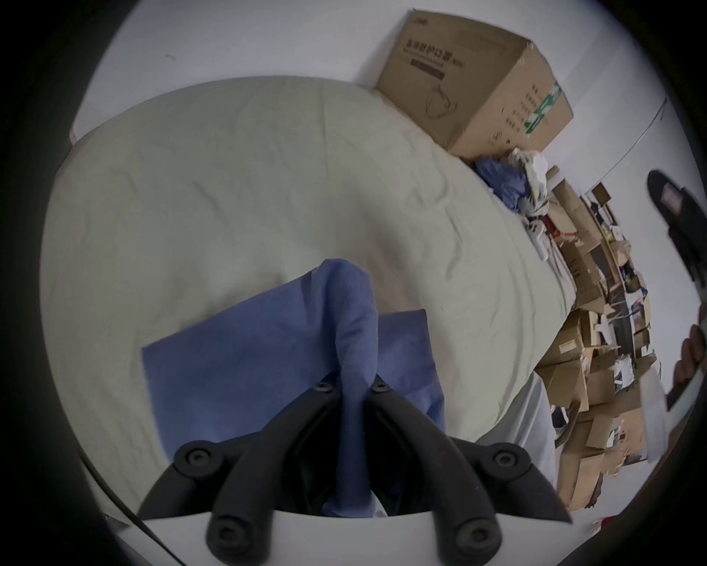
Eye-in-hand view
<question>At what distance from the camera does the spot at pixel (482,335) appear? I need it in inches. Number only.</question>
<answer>10</answer>
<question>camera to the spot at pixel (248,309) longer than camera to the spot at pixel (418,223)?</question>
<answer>No</answer>
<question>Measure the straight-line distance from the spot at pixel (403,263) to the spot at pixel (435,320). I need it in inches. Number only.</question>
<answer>3</answer>
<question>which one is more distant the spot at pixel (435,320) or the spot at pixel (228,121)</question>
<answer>spot at pixel (228,121)</answer>
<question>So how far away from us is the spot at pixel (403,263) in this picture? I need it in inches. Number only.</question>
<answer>10</answer>
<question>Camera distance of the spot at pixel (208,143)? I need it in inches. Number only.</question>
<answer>10</answer>
